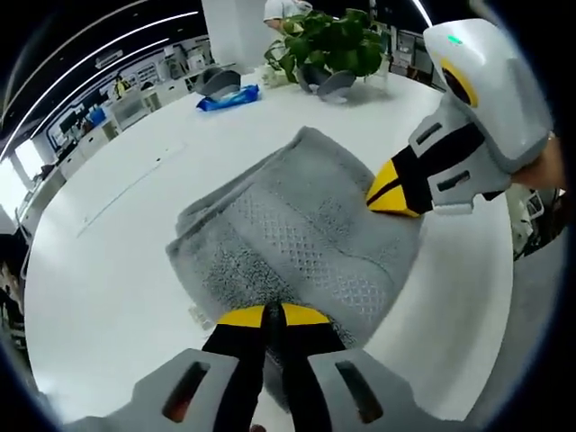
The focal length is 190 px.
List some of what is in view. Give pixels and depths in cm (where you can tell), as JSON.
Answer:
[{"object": "grey towel", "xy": [297, 234], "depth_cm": 13.9}, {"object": "white table", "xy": [117, 270]}, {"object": "plant", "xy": [337, 40]}]

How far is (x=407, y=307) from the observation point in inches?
4.58

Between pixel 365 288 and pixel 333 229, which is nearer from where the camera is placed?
pixel 365 288

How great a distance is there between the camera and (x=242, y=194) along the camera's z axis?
0.164m

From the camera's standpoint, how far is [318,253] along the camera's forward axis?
0.133 m

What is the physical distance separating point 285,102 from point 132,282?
469 mm

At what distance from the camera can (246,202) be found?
6.26 inches

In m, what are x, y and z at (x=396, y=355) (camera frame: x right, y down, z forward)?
(0.084, 0.101, 0.095)

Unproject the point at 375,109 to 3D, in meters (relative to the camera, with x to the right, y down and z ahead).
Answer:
(0.225, -0.265, 0.366)

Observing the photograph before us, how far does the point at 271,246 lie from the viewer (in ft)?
0.444

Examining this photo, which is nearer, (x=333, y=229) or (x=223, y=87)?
(x=333, y=229)

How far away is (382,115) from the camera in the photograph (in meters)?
0.342

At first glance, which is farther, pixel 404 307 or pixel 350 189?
pixel 350 189

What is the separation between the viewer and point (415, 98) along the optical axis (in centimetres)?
48.6

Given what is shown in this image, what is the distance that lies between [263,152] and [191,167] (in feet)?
0.368

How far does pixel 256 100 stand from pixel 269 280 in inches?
19.06

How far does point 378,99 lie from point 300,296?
0.572 meters

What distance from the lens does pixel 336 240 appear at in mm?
139
